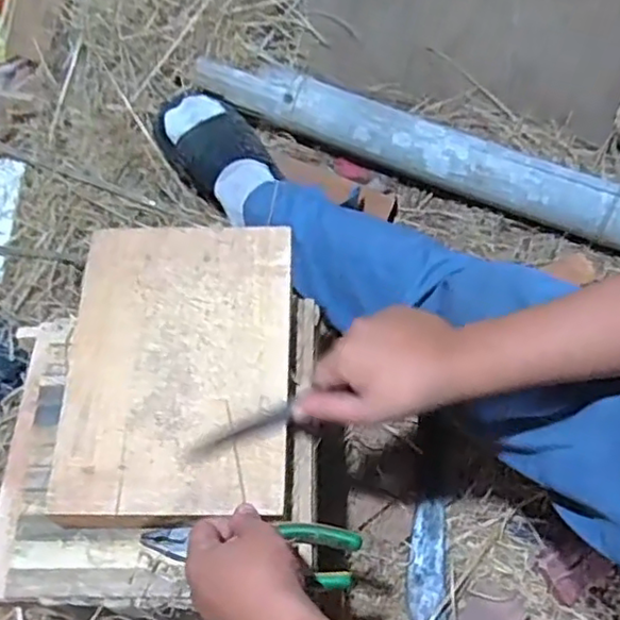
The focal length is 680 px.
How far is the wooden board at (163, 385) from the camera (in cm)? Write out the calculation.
Opposite edges: (163, 227), (163, 524)
Actual size ≈ 25.8 cm
Size in pixels = 524 − 227 = 297 px
Depth = focal length × actual size ÷ size in pixels = 680 × 25.8 ÷ 297 = 59.1 cm
